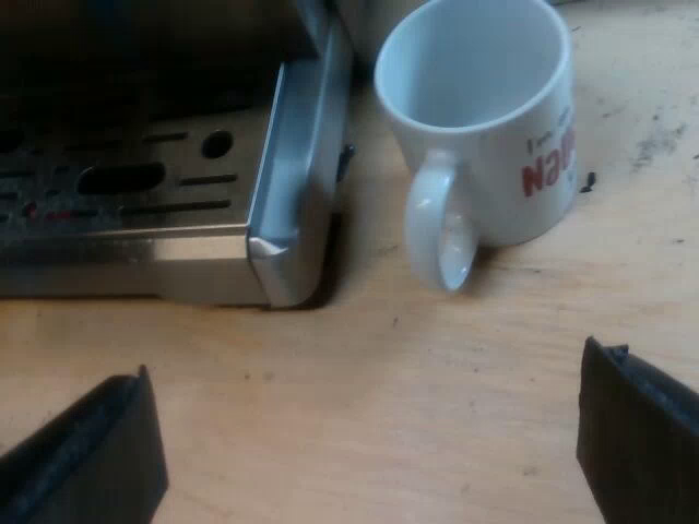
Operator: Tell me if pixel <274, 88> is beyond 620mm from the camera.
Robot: No
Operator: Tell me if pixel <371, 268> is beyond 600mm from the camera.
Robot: No
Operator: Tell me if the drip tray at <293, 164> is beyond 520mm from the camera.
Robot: No
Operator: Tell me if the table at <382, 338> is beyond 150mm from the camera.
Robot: Yes
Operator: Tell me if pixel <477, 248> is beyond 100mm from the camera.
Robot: Yes
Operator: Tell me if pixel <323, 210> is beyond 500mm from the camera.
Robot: No
